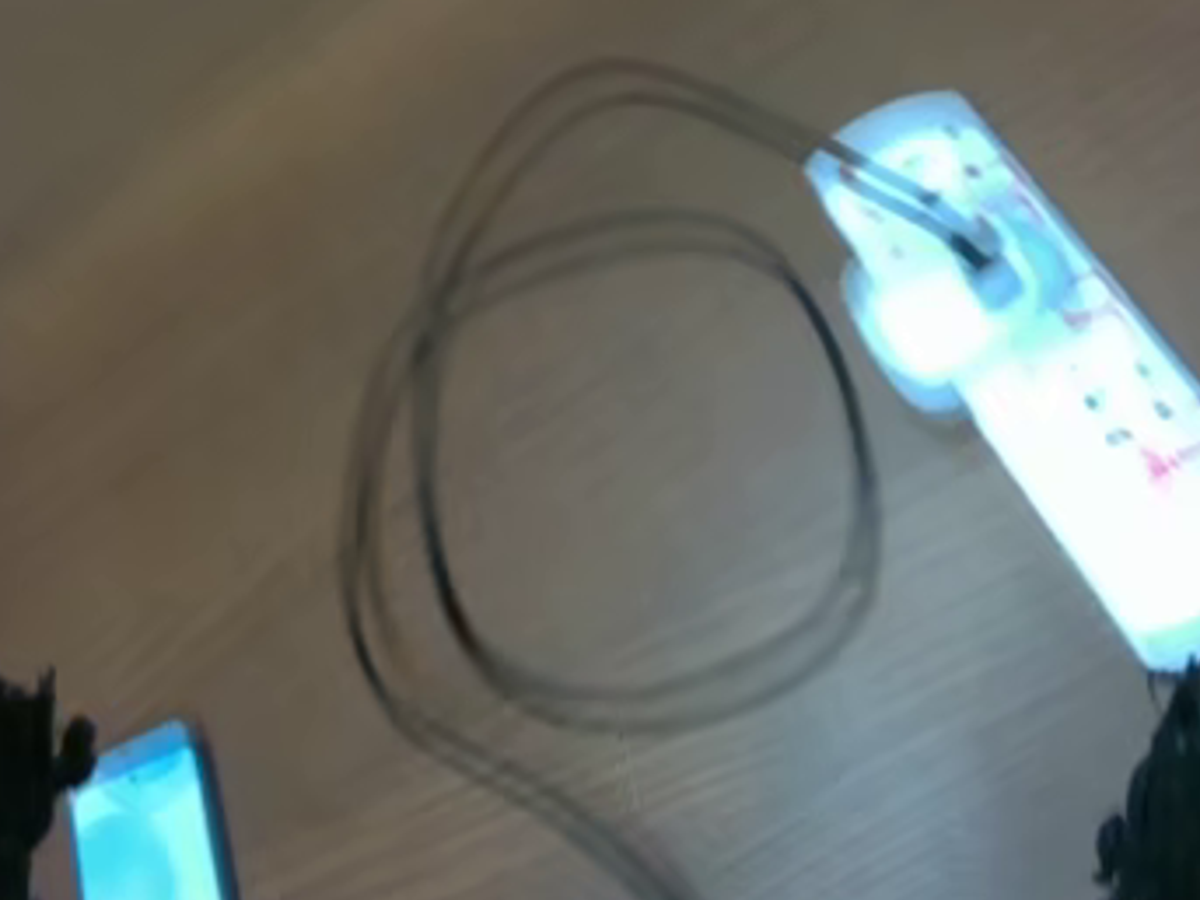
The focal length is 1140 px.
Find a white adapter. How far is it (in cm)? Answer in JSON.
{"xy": [1016, 344], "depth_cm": 36.6}
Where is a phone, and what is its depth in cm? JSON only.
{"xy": [145, 807], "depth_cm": 49.2}
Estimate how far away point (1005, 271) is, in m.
0.368
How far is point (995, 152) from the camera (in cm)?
43.4
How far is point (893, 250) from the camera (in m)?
0.419
